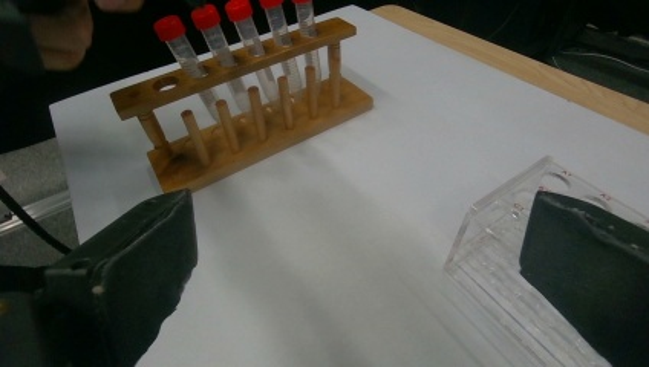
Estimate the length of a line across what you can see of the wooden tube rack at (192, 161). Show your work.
Real size: about 19.6 cm
Edge pixels: (150, 142), (341, 78)
Size in the image = sqrt((341 - 150)^2 + (142 - 78)^2) = 201 px
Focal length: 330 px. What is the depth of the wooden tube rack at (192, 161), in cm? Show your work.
Depth = focal length * real size / size in the image = 330 * 19.6 / 201 = 32.2 cm
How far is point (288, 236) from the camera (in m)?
0.275
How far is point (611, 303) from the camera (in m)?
0.065
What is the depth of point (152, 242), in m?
0.067
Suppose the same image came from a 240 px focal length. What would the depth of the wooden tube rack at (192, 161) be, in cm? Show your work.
Depth = focal length * real size / size in the image = 240 * 19.6 / 201 = 23.4 cm
